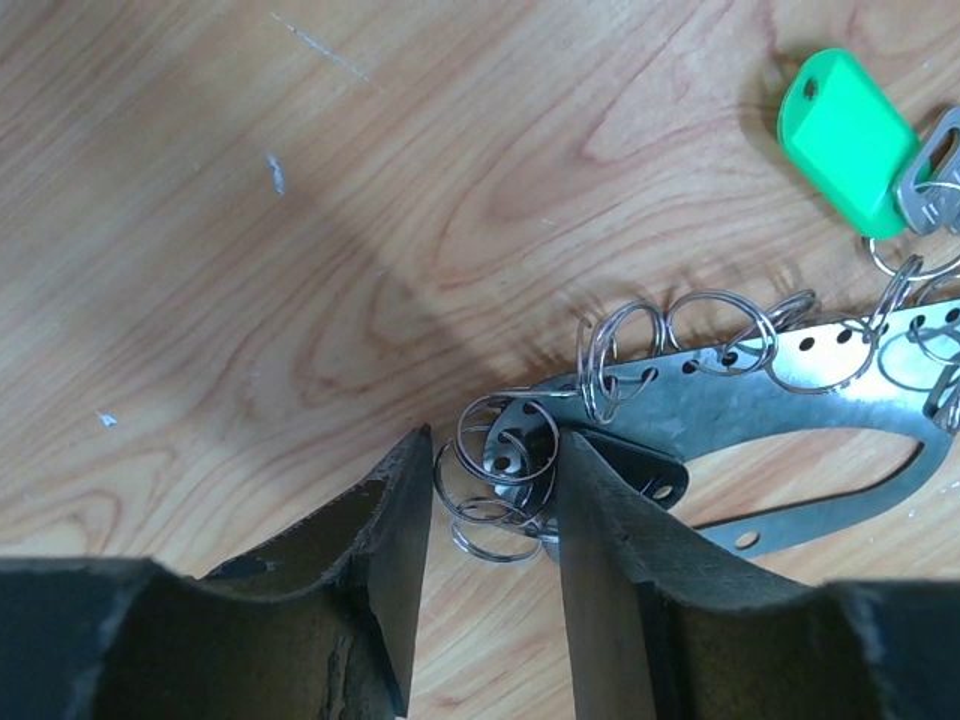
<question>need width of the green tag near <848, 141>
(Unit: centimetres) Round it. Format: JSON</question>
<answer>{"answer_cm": 2}</answer>
